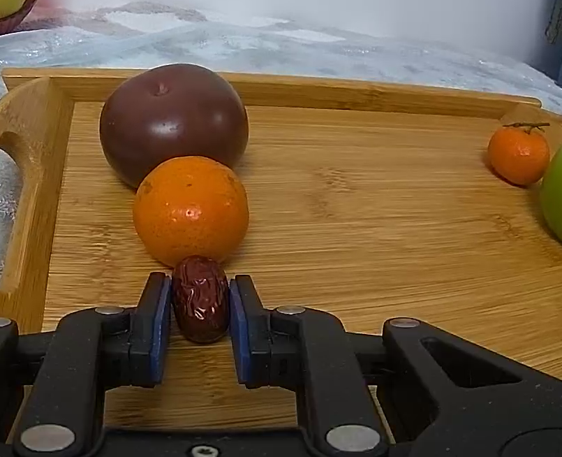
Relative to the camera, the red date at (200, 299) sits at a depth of 145mm.
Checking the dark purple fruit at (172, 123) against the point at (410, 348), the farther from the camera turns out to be the dark purple fruit at (172, 123).
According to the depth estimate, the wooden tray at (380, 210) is 249mm from the camera.
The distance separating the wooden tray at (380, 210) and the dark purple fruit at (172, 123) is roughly 108mm.
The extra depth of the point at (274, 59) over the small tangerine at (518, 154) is 144mm.
